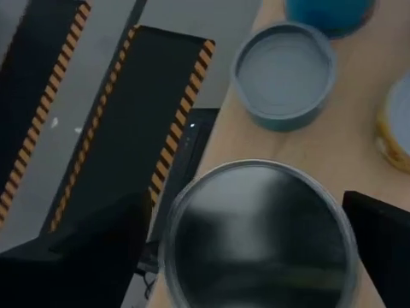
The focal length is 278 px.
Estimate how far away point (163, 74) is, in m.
1.273
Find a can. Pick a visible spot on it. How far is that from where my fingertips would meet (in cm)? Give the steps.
Where the fingertips would meet: pixel (255, 205), depth ~ 11.0 cm
Can: pixel (283, 73), depth ~ 17.6 cm
Ahead = object depth - fingertip depth = 17.6 - 11.0 = 6.6 cm
Right of the fingertips ~ 2.4 cm
Down from the fingertips ~ -7.2 cm
Distance = sqrt(ahead**2 + right**2 + down**2) = sqrt(6.6**2 + 2.4**2 + (-7.2)**2) = 10.1 cm
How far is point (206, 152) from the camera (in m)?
0.206
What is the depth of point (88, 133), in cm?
140.3
